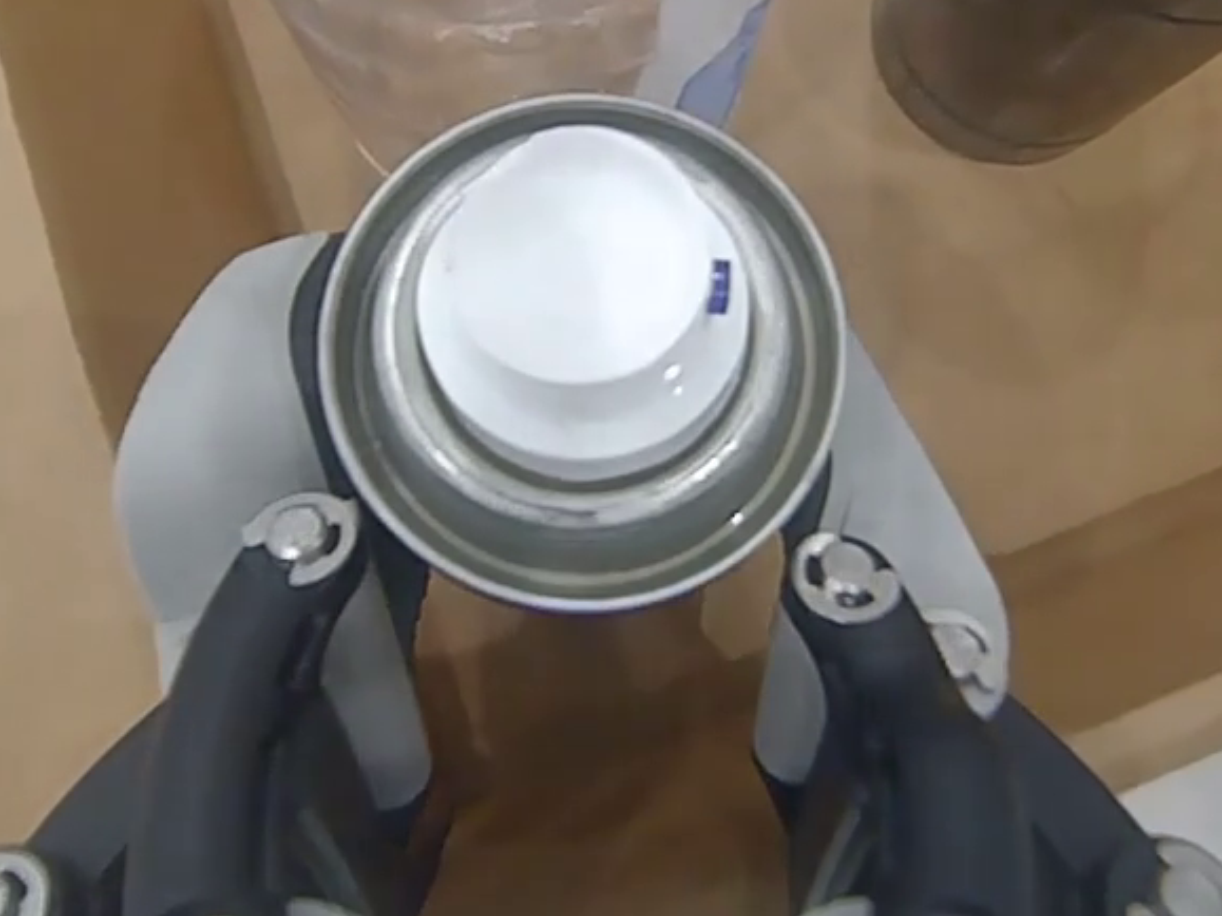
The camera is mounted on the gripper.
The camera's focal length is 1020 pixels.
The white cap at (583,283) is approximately 1.1 in in width.
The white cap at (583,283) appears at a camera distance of 3.3 in.
